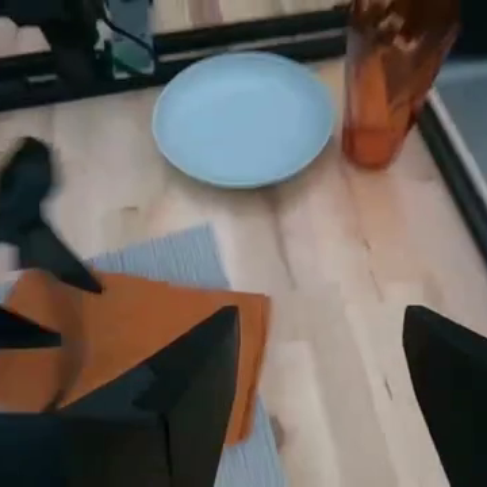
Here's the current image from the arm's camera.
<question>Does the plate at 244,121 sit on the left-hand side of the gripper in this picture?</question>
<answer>Yes.</answer>
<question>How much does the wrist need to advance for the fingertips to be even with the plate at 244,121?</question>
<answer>The plate at 244,121 lies ahead of the gripper tips, along the gripper axis, by 431 millimeters.</answer>
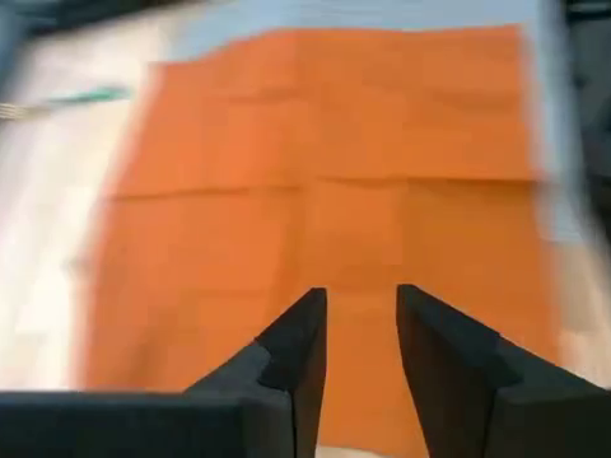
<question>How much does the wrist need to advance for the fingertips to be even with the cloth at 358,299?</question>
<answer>The cloth at 358,299 lies ahead of the gripper tips, along the gripper axis, by 218 millimeters.</answer>
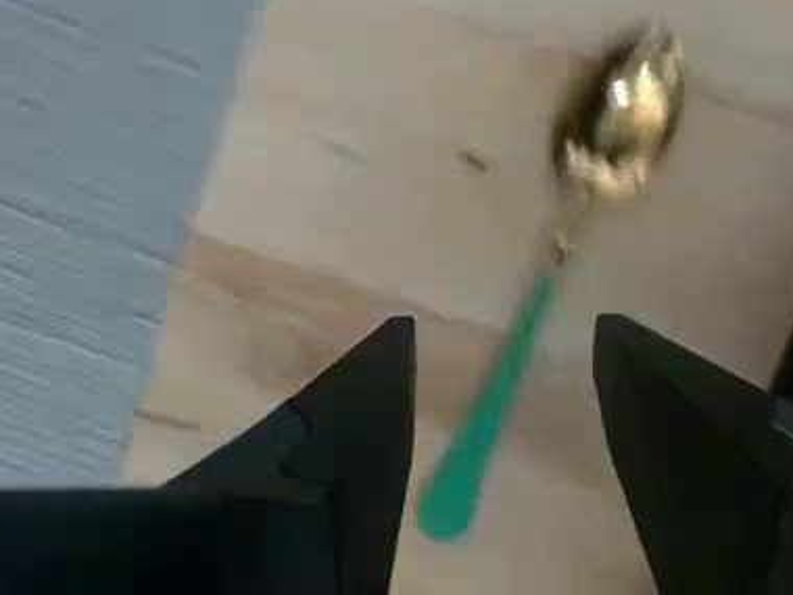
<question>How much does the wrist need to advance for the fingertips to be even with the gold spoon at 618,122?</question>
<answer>The gold spoon at 618,122 lies ahead of the gripper tips, along the gripper axis, by 106 millimeters.</answer>
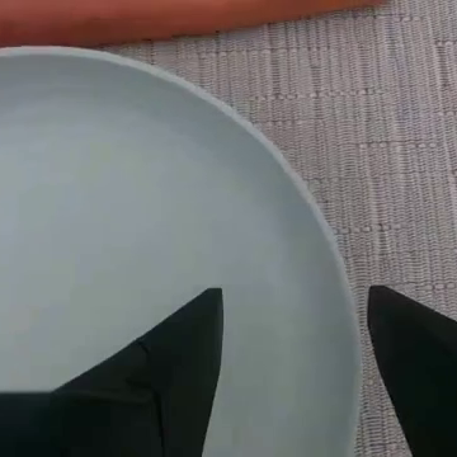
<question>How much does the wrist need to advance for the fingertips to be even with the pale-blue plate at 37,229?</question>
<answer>The pale-blue plate at 37,229 lies ahead of the gripper tips, along the gripper axis, by 42 millimeters.</answer>
